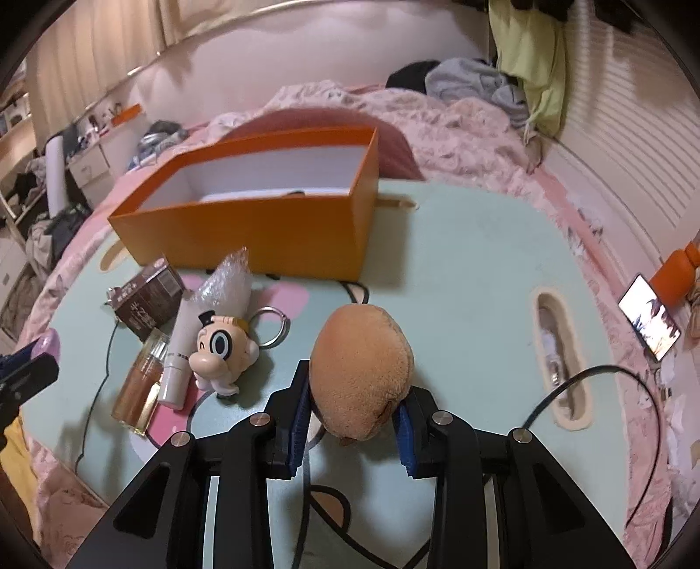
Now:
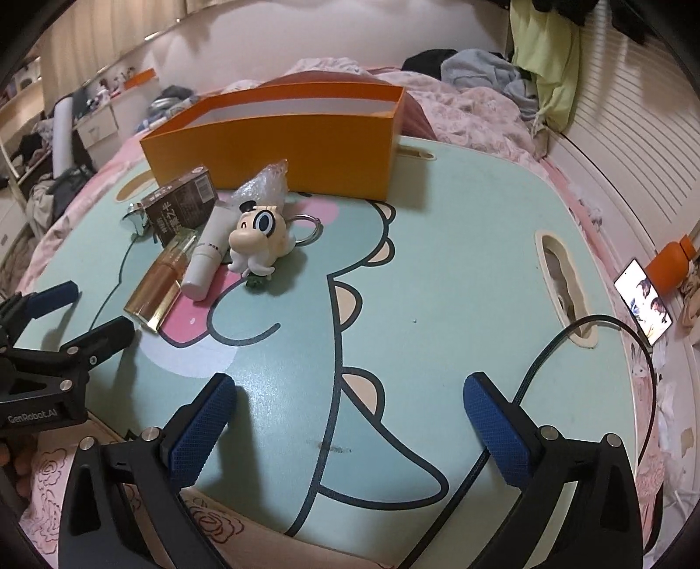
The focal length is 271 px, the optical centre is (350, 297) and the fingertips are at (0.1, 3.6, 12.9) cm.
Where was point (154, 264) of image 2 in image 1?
[132, 368]
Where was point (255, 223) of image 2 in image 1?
[211, 346]
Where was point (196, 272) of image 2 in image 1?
[168, 388]
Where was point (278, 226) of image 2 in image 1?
[236, 343]
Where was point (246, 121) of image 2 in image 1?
[202, 206]
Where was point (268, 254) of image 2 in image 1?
[230, 375]
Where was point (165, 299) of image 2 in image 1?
[145, 407]
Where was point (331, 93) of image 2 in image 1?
[299, 143]
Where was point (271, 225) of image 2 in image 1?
[227, 346]
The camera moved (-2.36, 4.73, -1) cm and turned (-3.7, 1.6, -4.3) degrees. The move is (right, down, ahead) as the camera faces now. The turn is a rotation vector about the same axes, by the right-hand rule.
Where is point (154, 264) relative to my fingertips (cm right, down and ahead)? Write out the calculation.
Match in image 1: (132, 368)
Lens distortion: too large to triangulate
Depth ~ 13.4 cm
Right of the camera ~ -12.1 cm
Down from the camera ~ -2.1 cm
Offset = (right, down, depth) - fingertips = (-12.1, -2.1, 13.4) - (0.1, 3.6, 12.9) = (-12.2, -5.7, 0.5) cm
Between the fingers? no
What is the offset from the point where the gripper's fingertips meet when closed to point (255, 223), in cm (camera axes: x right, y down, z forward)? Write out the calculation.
Match in image 1: (211, 346)
Lens distortion: too large to triangulate
Depth ~ 12.5 cm
Right of the camera ~ -4.7 cm
Down from the camera ~ -3.7 cm
Offset = (right, down, depth) - fingertips = (-4.7, -3.7, 12.5) - (0.1, 3.6, 12.9) = (-4.8, -7.3, -0.4) cm
Between the fingers? no
